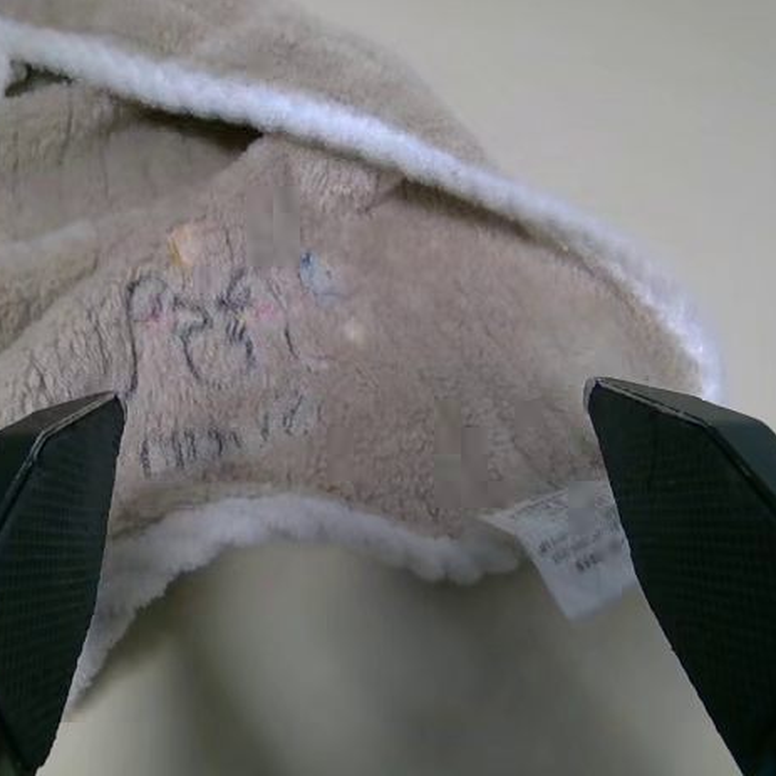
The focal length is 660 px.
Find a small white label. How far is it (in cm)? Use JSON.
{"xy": [574, 543], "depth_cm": 11.5}
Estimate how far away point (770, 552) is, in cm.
6.4
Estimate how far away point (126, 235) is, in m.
0.151
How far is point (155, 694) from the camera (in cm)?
10.8
